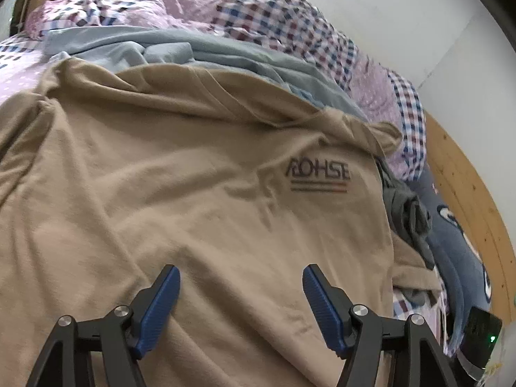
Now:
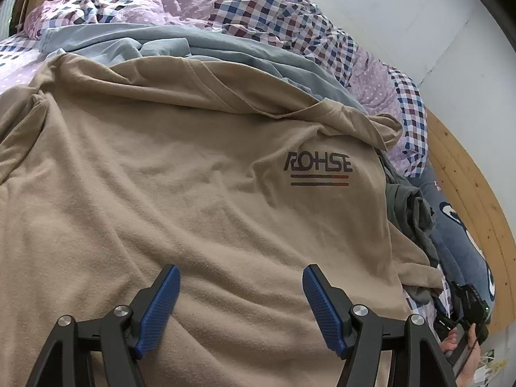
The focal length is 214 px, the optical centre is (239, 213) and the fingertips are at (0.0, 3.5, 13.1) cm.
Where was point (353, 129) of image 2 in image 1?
[353, 138]
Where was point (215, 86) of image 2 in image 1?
[221, 95]
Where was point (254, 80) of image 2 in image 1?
[259, 90]
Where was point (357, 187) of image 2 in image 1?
[355, 193]
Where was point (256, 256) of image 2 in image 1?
[256, 259]
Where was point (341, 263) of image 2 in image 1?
[340, 267]
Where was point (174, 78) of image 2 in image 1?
[181, 86]
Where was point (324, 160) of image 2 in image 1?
[324, 168]
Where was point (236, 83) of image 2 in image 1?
[241, 92]
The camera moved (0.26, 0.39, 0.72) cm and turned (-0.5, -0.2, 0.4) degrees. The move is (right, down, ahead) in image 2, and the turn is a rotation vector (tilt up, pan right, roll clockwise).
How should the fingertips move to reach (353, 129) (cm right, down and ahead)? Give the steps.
Match in image 1: (353, 138)
Lens distortion: too large to triangulate
Depth by eye ≈ 22.1 cm
Right of the camera ≈ 14.0 cm
Down from the camera ≈ -10.2 cm
From the fingertips = (right, down, depth) - fingertips = (14.0, -10.2, 22.1) - (0.0, 3.5, 13.1) = (14.0, -13.7, 9.0) cm
Is that point where the fingertips would close? no
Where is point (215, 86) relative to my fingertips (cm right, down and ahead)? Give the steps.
Match in image 1: (221, 95)
Lens distortion: too large to triangulate
Depth by eye ≈ 19.8 cm
Right of the camera ≈ -2.5 cm
Down from the camera ≈ -13.6 cm
From the fingertips = (right, down, depth) - fingertips = (-2.5, -13.6, 19.8) - (0.0, 3.5, 13.1) = (-2.5, -17.1, 6.7) cm
Is that point where the fingertips would close? no
